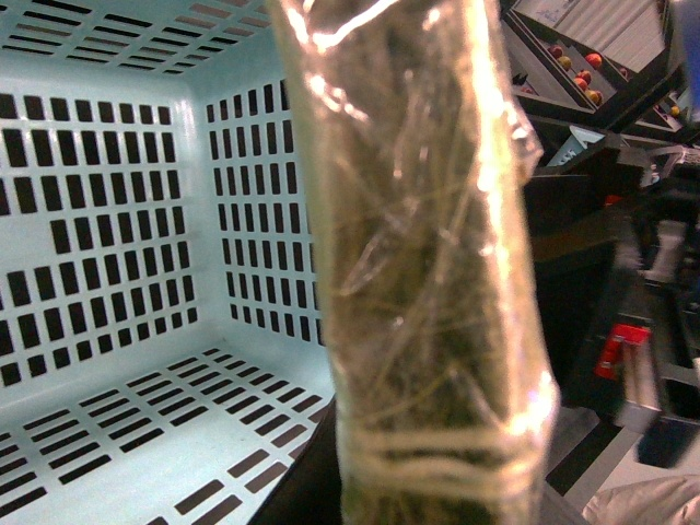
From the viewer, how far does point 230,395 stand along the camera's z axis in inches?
11.54

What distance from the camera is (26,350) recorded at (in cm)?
26.3

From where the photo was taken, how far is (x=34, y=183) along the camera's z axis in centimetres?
25.2

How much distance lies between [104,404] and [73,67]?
21.1 centimetres

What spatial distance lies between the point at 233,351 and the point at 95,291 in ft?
0.35

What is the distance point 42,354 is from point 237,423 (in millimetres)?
131

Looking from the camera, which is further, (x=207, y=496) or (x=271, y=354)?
(x=271, y=354)

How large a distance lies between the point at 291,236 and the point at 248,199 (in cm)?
5.0

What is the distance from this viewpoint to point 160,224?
0.32 m

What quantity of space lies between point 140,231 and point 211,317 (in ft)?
0.30

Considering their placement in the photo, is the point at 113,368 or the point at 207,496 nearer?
the point at 207,496

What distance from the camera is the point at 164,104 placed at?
0.30 meters

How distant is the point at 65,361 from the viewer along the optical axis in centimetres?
28.1

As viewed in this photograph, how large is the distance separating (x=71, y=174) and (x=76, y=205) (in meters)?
0.02

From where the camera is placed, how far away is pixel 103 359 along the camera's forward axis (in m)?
0.30

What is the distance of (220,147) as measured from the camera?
0.31 m

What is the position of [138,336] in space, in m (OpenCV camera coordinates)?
(-0.154, 0.050, 0.317)

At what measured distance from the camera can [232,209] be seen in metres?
0.32

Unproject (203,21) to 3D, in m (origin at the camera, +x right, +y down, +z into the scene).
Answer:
(-0.077, -0.131, 0.230)

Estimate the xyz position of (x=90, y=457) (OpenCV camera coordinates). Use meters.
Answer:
(-0.145, 0.106, 0.241)
